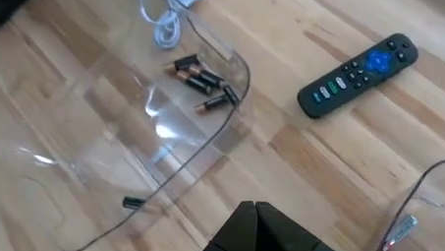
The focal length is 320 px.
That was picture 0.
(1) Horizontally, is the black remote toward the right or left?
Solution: right
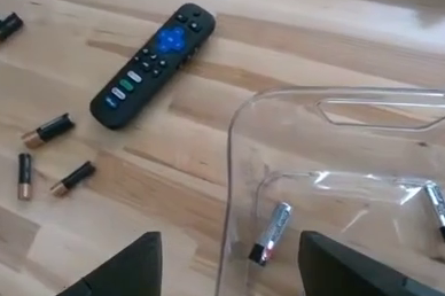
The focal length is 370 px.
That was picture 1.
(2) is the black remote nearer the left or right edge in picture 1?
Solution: left
